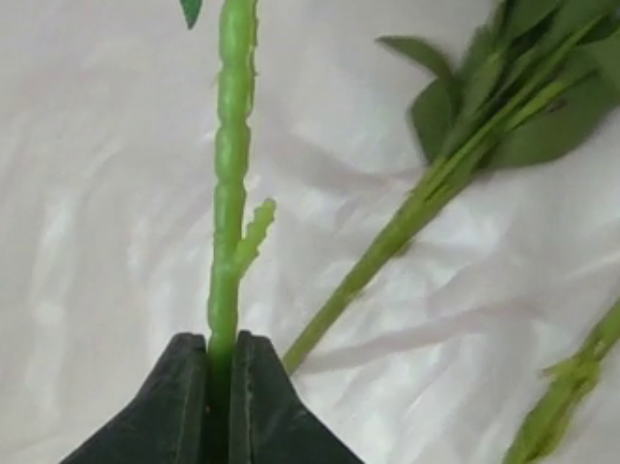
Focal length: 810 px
How far away from the viewer does the point at (x=158, y=255) sit, in centimeters? Just the number. -> 27.6
How far away from the viewer does the point at (x=163, y=193) sit, in centimeters? Just the number. -> 27.8
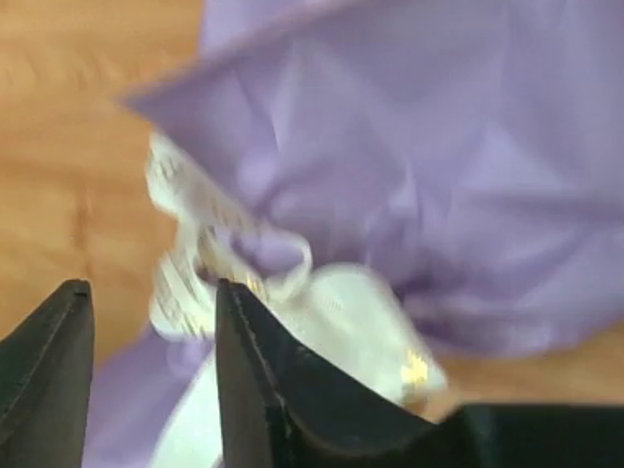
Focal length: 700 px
How far away from the viewer does the point at (x=72, y=13) sit, in centimeters? Just the number. -> 48.2
How far away from the viewer does the point at (x=271, y=272) sit, in centimeters? Just the number. -> 28.6
